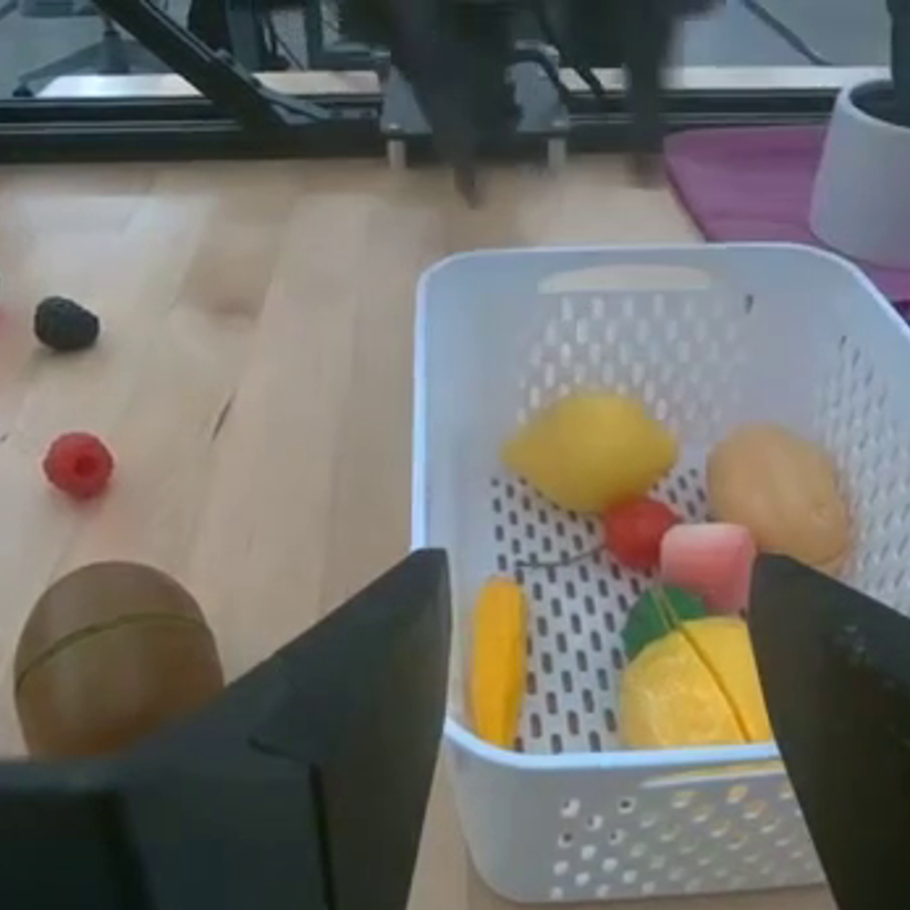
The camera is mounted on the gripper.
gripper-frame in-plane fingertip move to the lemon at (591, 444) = 1.6 cm to the right / 4.2 cm down
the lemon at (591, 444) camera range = 29.7 cm
